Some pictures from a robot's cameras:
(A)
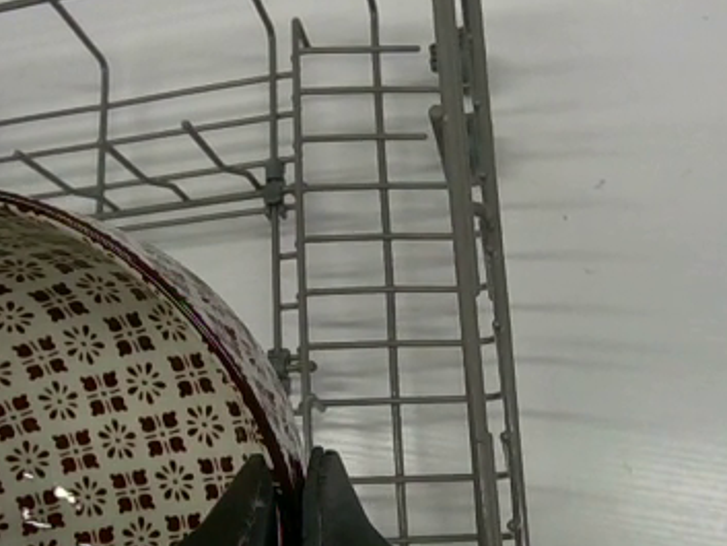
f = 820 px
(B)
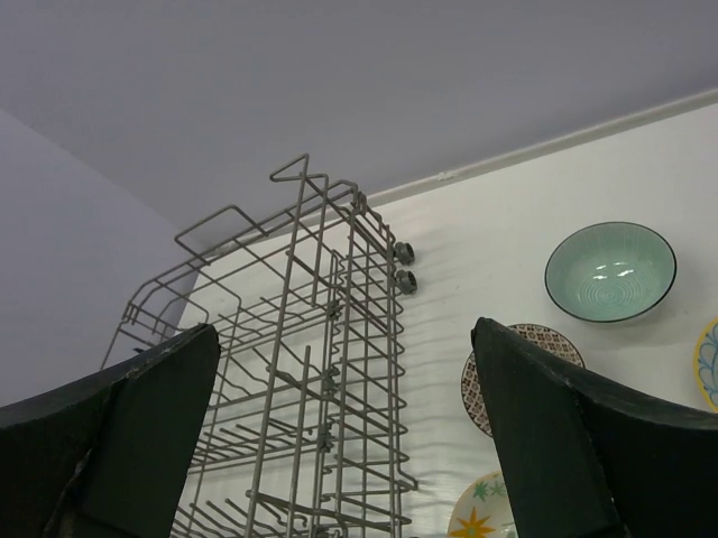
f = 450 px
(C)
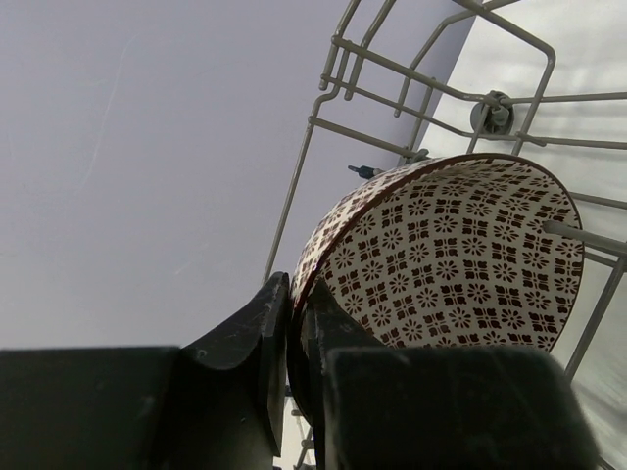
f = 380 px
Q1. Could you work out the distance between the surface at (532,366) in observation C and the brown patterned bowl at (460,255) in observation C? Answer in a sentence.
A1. In the real scene, the surface at (532,366) in observation C and the brown patterned bowl at (460,255) in observation C are separated by 157 mm, point to point.

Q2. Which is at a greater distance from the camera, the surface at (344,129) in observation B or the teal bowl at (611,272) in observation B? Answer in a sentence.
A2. For the surface at (344,129) in observation B versus the teal bowl at (611,272) in observation B, the deeper object is the surface at (344,129) in observation B.

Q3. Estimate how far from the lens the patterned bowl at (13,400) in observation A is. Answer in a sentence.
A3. The camera is separated from the patterned bowl at (13,400) in observation A by 172 mm.

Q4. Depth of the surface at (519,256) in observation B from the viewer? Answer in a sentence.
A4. The surface at (519,256) in observation B sits 547 mm from the camera.

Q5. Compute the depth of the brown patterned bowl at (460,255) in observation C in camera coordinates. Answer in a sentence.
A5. The brown patterned bowl at (460,255) in observation C sits 182 mm from the camera.

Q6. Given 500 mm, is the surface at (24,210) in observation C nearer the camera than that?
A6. yes

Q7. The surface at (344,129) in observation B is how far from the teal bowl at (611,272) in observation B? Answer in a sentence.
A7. The estimated distance from the surface at (344,129) in observation B to the teal bowl at (611,272) in observation B is 425 mm.

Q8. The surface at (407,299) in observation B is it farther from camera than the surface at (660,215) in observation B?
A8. yes

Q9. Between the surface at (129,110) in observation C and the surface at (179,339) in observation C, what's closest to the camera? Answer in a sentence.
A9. The surface at (129,110) in observation C and the surface at (179,339) in observation C differ in depth, and the closer of them is the surface at (129,110) in observation C.

